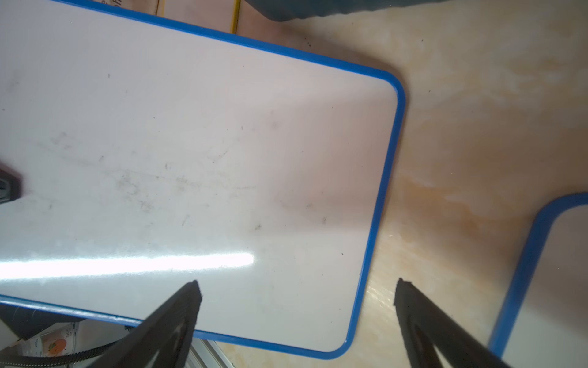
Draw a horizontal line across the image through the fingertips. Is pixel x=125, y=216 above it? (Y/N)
Y
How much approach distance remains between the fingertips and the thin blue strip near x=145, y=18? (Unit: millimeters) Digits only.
101
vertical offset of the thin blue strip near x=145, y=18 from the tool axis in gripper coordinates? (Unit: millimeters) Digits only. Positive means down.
-116
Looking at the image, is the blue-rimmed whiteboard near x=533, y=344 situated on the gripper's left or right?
right
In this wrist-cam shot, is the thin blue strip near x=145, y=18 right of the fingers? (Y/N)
N
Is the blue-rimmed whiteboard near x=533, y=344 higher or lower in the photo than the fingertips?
lower
